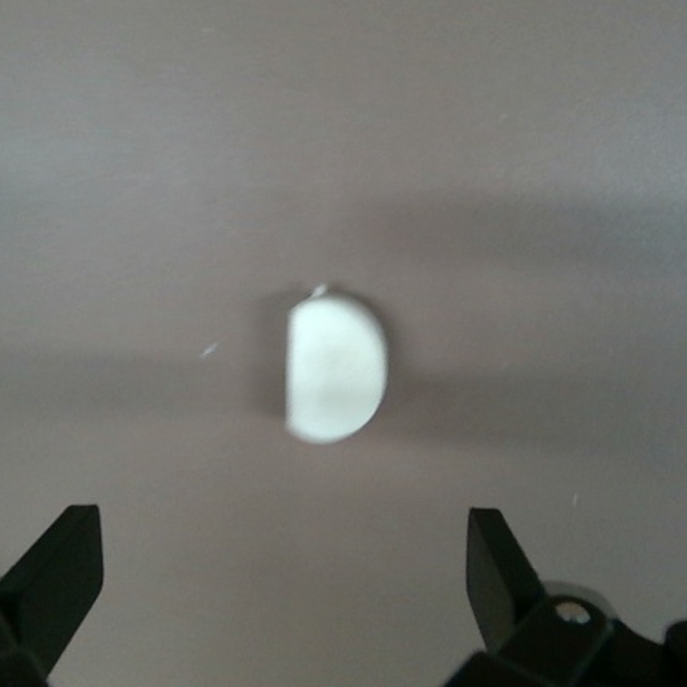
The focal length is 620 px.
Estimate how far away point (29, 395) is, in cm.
30.8
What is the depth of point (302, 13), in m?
0.272
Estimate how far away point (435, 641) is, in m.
0.329
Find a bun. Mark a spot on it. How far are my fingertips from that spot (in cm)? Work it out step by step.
Where the fingertips would meet: at (283, 543), depth ≈ 16.4 cm
Bun: at (334, 365), depth ≈ 27.5 cm
Ahead = object depth - fingertip depth = 27.5 - 16.4 = 11.1 cm
Right of the fingertips ≈ 1.6 cm
Down from the fingertips ≈ -3.7 cm
Distance = √(ahead² + right² + down²) = √(11.1² + 1.6² + (-3.7)²) = 11.8 cm
